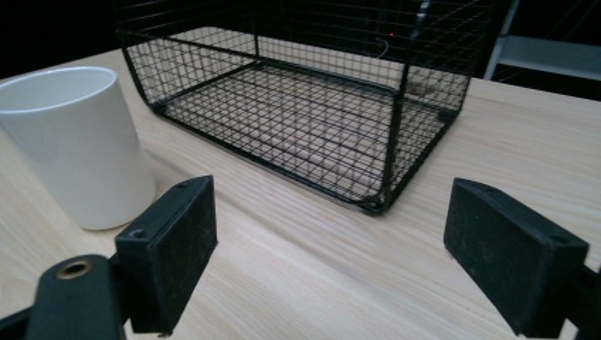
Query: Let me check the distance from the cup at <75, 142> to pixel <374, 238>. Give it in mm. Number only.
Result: 204
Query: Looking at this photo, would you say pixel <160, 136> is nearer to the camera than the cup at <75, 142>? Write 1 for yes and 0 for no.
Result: 0
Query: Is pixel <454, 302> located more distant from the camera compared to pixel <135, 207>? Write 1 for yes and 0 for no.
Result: 0
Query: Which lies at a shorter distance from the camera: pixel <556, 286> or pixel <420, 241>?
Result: pixel <556, 286>
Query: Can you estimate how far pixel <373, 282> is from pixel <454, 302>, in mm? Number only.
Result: 48
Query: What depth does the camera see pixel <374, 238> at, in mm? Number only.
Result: 221
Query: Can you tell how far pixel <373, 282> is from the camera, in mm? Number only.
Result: 194
